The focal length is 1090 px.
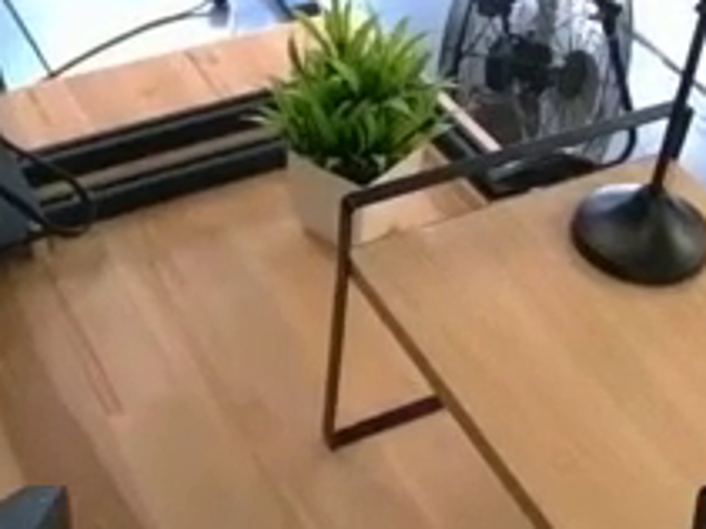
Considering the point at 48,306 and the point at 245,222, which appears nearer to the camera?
the point at 48,306

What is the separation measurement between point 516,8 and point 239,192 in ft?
3.899

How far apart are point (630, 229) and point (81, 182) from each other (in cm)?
41.4

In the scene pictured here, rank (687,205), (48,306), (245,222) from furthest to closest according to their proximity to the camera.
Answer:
(245,222) > (48,306) > (687,205)

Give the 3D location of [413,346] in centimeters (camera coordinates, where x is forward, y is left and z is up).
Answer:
(49.1, -2.7, -3.8)

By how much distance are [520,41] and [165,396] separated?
4.440ft

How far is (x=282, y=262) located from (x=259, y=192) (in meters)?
0.078

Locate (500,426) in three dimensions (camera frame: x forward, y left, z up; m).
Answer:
(0.455, -0.061, -0.069)

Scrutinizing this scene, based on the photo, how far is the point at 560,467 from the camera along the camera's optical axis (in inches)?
17.32

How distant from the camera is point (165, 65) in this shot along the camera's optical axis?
2.989 ft

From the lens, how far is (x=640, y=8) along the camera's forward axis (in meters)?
2.821

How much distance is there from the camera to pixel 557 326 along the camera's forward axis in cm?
50.2

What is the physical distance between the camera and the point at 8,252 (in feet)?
2.395

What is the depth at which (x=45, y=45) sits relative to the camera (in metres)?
2.519

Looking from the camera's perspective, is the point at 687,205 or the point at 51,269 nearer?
the point at 687,205

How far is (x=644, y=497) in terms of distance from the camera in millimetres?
431

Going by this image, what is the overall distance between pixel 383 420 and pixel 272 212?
0.205 metres

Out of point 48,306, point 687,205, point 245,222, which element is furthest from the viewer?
point 245,222

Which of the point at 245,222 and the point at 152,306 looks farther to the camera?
the point at 245,222

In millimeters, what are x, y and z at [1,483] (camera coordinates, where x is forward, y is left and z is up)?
(591, 197, -123)

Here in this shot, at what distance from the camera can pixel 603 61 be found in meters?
2.030

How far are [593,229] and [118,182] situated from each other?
1.234 feet

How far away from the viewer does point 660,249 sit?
528 mm
